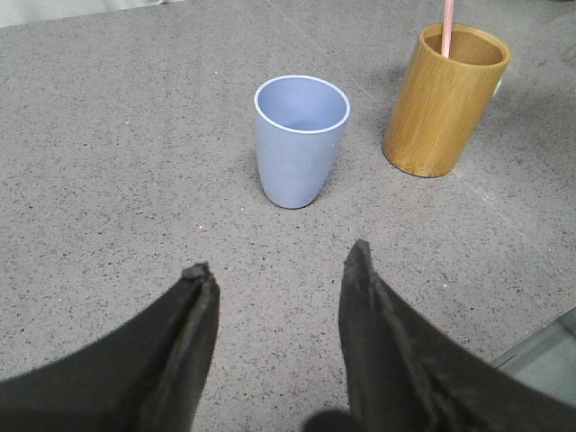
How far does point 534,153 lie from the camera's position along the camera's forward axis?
511 mm

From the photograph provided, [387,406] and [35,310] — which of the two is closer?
[387,406]

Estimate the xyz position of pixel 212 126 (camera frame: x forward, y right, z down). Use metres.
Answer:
(0.495, -0.085, -0.078)

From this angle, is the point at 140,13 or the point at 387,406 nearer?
the point at 387,406

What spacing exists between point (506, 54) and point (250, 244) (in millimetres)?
282

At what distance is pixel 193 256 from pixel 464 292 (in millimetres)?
233

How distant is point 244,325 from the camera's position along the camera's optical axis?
0.339 metres

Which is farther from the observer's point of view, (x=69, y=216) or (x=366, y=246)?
(x=69, y=216)

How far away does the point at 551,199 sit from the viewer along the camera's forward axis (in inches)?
18.18

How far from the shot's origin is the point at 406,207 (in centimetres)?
43.6

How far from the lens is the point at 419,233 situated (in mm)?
416

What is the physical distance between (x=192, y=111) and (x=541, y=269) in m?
0.392

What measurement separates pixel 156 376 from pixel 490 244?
400mm

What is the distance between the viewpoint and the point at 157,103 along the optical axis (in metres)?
0.513

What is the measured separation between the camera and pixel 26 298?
33.9cm

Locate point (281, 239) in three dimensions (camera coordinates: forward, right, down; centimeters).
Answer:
(39.7, -0.7, 3.9)

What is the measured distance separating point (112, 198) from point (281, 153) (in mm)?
171

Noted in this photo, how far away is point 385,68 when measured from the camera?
2.005ft

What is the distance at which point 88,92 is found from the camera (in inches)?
20.30

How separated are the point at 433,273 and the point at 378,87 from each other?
282 mm

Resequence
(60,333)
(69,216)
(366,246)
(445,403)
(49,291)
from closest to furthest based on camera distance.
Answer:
1. (445,403)
2. (366,246)
3. (60,333)
4. (49,291)
5. (69,216)

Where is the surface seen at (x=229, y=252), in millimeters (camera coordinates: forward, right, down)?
(383, -52, 49)

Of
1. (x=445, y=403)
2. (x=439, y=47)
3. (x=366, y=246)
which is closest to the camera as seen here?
(x=445, y=403)
